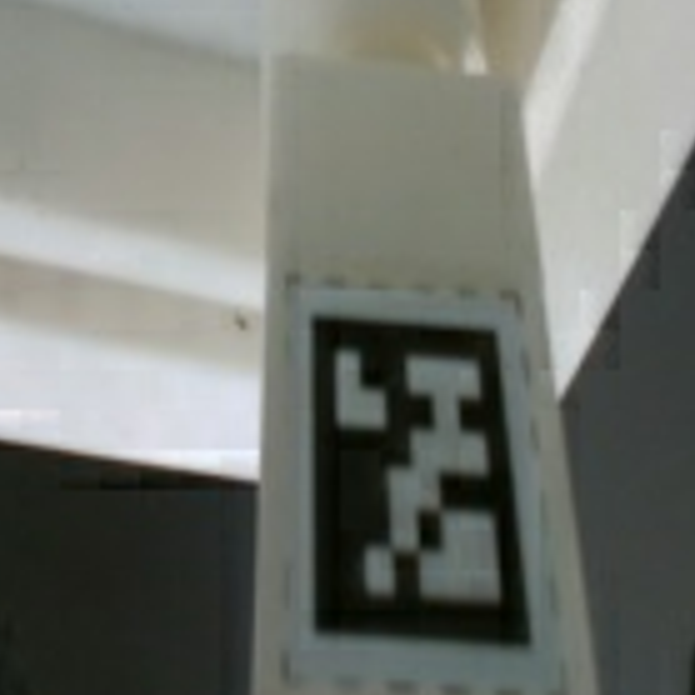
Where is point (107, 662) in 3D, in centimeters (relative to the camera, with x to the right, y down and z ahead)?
(-7.7, 5.6, 25.2)

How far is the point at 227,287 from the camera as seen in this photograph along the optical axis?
5.03 inches

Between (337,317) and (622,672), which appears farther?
(622,672)

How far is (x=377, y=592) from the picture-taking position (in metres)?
0.07

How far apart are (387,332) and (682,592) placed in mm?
201

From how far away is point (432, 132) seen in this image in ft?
0.31

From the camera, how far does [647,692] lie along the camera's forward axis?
290 mm

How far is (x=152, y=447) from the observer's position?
14.8 centimetres

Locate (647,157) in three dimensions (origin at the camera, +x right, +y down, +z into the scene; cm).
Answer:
(4.4, -1.6, 11.9)

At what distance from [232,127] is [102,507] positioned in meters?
0.10

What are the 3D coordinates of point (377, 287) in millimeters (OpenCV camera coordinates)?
(3, -4, 86)

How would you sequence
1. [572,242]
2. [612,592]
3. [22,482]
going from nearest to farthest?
[572,242] < [22,482] < [612,592]

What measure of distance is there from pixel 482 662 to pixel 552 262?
6.4 cm

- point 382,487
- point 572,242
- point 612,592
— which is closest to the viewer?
point 382,487

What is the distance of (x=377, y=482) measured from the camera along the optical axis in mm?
78

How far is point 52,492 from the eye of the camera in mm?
203

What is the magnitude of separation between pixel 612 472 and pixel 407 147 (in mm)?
144

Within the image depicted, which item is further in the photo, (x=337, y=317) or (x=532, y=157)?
(x=532, y=157)

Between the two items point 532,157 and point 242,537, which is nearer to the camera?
point 532,157

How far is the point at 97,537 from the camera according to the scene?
21.5 centimetres

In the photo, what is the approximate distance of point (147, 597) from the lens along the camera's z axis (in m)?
0.23

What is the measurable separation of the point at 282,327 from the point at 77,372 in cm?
6.6

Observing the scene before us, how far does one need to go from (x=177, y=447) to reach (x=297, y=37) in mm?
61
